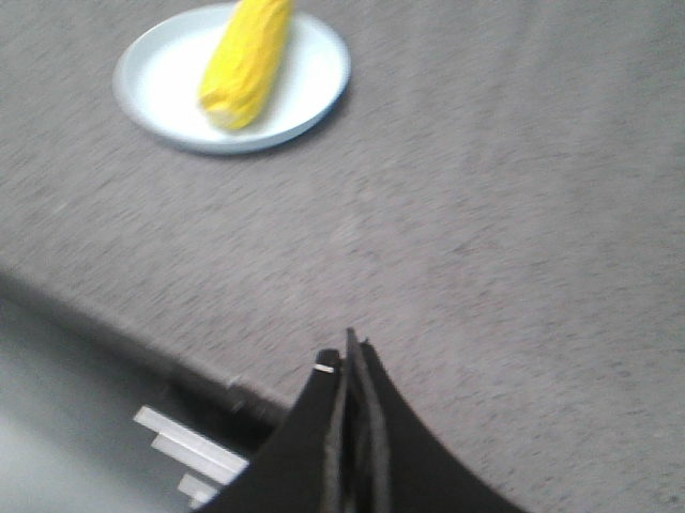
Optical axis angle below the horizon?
about 54°
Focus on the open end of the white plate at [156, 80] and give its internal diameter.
about 179 millimeters
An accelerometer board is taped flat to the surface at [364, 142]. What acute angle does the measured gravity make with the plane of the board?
about 90°
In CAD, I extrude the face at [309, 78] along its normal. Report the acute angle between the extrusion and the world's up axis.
about 10°
